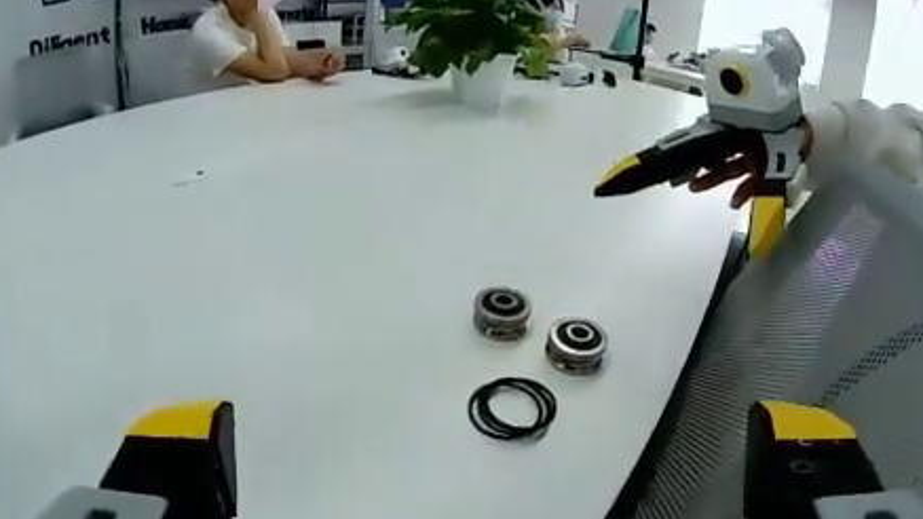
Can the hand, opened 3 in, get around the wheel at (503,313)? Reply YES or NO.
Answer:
YES
